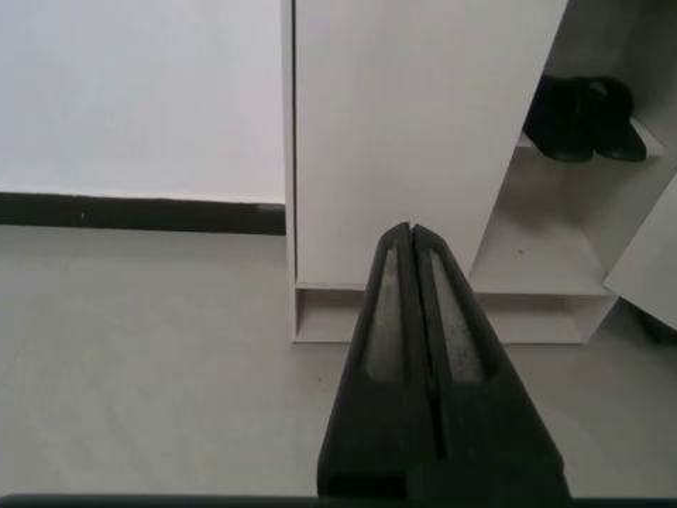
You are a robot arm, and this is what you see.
### i need the depth for the spot at [656, 487]
0.581 m.

### What's the depth of the spot at [4, 484] in this frame?
0.564 m.

### I want to know how far the spot at [419, 100] is from the camera.
0.440 m.

